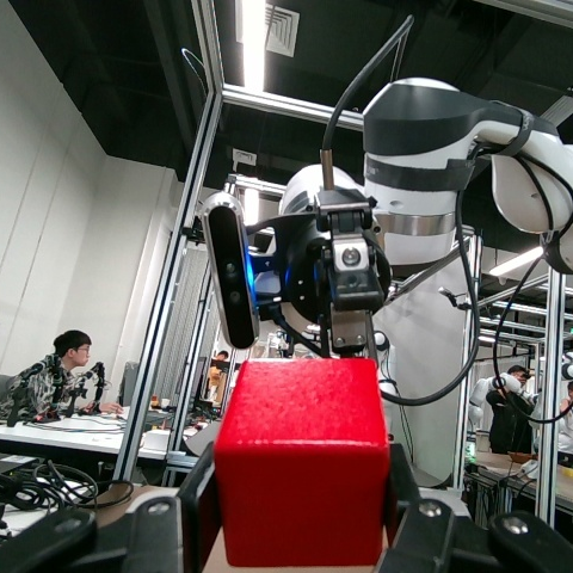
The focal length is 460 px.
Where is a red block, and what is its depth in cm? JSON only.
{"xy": [302, 447], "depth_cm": 12.4}
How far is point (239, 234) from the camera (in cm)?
28.1
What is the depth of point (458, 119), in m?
0.41
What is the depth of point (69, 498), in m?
0.95
